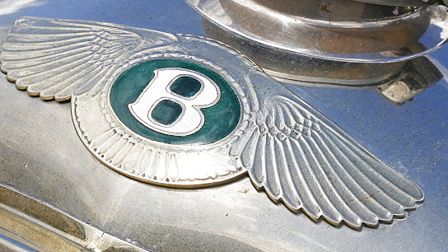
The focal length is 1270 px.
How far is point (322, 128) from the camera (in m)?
0.447
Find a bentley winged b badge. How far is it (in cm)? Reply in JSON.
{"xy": [201, 119], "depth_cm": 44.5}
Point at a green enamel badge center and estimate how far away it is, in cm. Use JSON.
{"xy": [175, 103], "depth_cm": 44.8}
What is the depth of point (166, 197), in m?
0.435
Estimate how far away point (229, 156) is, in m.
0.437
